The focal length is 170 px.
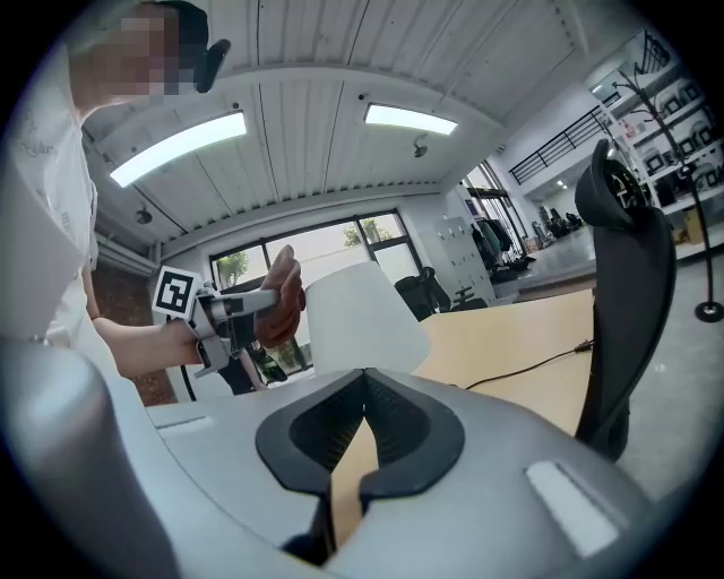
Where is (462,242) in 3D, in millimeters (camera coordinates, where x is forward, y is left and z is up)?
(2640, -1613, 716)

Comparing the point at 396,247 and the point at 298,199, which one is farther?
the point at 396,247

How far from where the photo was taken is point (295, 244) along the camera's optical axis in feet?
8.449

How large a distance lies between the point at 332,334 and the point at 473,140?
3.643 m

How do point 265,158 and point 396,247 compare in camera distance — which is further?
point 396,247

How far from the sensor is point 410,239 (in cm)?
313.5

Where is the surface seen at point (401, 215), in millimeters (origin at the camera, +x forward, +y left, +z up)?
(3139, -663, 1340)

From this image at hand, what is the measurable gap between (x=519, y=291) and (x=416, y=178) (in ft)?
9.073

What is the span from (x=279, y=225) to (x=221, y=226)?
84.4 centimetres

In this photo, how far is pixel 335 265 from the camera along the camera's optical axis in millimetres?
2705

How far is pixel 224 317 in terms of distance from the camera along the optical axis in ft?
0.674

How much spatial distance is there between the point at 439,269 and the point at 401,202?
1.429m

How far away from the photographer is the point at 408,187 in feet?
9.728

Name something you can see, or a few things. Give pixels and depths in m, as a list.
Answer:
- shade [362, 317]: 0.226 m
- cloth [283, 296]: 0.245 m

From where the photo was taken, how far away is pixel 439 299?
2081mm

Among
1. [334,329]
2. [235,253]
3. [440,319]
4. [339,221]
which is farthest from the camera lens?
[339,221]

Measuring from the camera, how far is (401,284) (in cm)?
218.7

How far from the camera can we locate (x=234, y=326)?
0.228 metres
